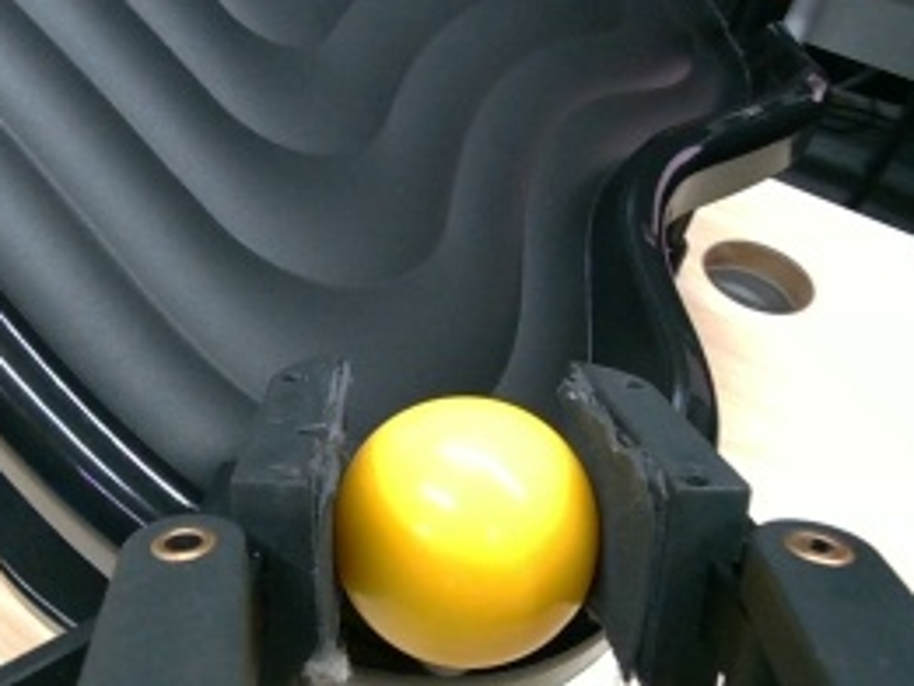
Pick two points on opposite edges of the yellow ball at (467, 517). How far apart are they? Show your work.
Real size ~ 3.0 cm
Opposite edges: (467, 397), (467, 666)
Apparent size = 666 - 397 = 269 px
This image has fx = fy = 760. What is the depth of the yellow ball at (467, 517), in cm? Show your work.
Distance = focal length * real size / apparent size = 760 * 3.0 / 269 = 8.5 cm
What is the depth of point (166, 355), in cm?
10.2
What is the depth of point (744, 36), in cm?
25.7
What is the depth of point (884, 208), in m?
1.49
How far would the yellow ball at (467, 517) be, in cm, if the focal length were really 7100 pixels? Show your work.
Distance = focal length * real size / apparent size = 7100 * 3.0 / 269 = 79.2 cm
